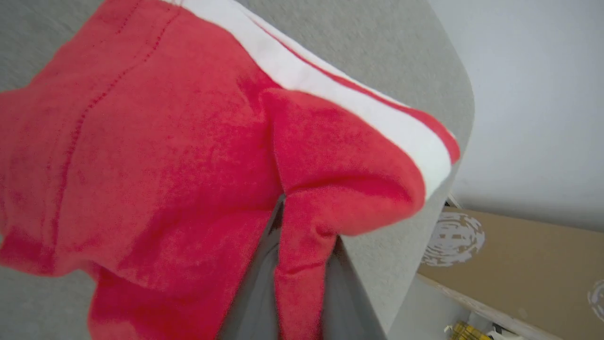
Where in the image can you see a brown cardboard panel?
[518, 255]

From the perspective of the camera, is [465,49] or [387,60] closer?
[387,60]

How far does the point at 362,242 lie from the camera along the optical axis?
21.3 centimetres

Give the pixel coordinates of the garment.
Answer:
(142, 156)

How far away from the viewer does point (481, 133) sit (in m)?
0.514

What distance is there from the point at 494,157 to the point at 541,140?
4.52 inches

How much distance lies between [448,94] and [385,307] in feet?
0.900

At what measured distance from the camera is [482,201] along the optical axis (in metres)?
0.732

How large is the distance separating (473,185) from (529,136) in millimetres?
270

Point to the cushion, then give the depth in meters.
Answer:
(378, 56), 0.220 meters

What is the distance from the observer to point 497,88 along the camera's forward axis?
40.7 centimetres

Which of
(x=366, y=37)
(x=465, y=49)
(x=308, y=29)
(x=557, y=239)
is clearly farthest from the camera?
(x=557, y=239)

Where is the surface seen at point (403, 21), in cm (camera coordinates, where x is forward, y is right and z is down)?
(24.5, 11.0, -15.8)

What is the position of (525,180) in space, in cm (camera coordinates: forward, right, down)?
(55.4, 55.6, 2.8)

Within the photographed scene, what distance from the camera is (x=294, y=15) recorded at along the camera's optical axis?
6.67 inches

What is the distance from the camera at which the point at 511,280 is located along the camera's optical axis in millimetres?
522

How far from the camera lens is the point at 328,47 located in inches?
7.32

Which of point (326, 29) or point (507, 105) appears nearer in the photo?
point (326, 29)

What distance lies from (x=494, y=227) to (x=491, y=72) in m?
0.447

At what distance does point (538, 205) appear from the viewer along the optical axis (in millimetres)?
602
